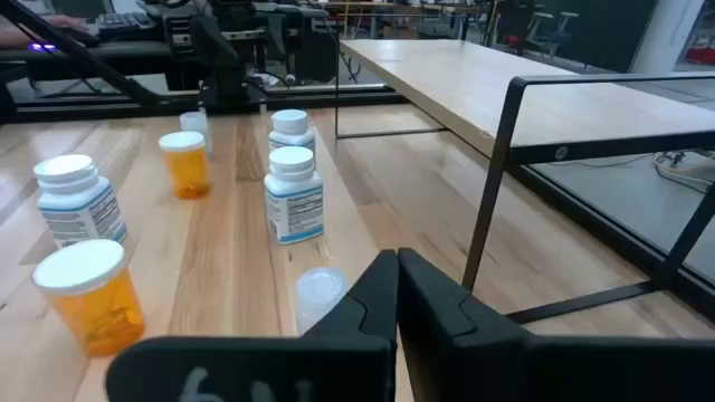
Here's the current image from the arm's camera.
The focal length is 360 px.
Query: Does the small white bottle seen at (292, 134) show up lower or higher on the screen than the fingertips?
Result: The small white bottle seen at (292, 134) is higher in the image.
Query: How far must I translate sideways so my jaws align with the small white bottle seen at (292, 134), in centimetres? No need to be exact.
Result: About 9cm to the left.
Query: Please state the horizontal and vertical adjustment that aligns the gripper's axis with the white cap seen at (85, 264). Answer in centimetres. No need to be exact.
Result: Go 18cm to the left and 5cm down.
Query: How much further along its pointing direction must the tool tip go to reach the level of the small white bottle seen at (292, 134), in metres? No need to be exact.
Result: 0.32m more.
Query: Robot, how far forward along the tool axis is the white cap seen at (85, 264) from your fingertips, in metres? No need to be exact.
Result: Roughly 0.09m.
